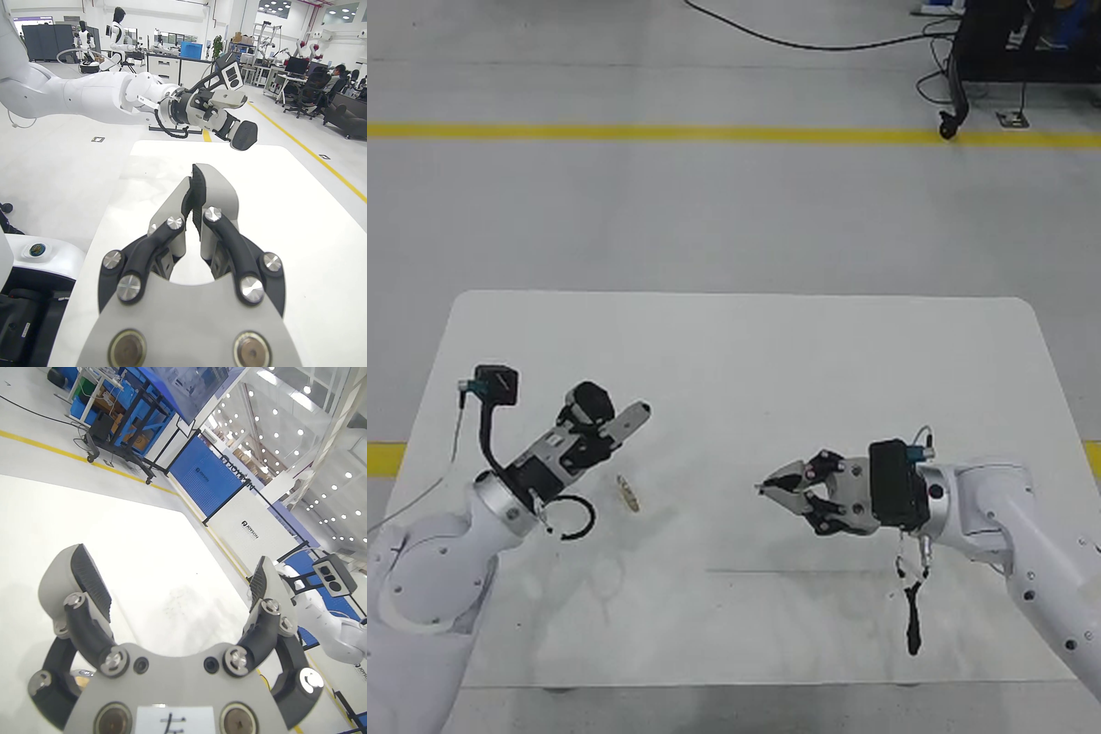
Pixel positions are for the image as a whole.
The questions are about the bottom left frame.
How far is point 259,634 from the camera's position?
7.0cm

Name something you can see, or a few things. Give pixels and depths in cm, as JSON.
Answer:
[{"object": "white table", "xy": [69, 513], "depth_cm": 33.3}]

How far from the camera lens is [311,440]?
15.289 ft

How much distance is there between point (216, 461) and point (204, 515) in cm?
98.6

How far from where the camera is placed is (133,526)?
466mm

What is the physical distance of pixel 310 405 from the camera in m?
3.93

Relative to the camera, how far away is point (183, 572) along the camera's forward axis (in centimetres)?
51.4

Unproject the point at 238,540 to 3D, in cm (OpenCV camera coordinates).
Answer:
(102.2, -18.5, 311.6)

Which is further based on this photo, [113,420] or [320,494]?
[320,494]

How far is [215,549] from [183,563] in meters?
2.58

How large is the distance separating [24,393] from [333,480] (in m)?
7.67

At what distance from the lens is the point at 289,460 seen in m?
5.84

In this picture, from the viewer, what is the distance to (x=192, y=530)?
783 millimetres

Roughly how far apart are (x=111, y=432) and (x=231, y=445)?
5.16 meters

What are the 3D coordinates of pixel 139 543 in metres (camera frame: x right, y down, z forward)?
(-0.118, -0.020, 0.444)

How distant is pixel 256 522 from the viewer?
2.91 metres

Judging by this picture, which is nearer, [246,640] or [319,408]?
[246,640]

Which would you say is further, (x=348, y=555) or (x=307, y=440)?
(x=348, y=555)
